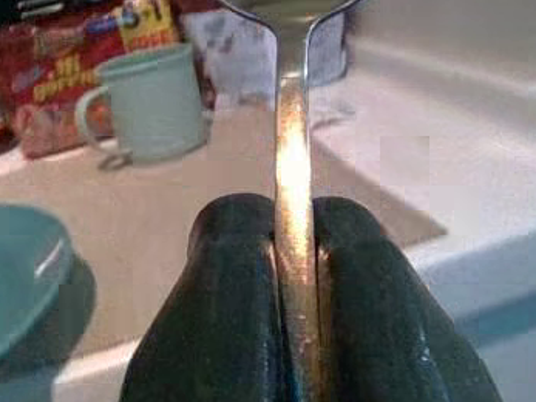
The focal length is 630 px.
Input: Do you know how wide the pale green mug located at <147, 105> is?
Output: approximately 9.8 cm
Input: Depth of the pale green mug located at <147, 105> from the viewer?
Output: approximately 47.9 cm
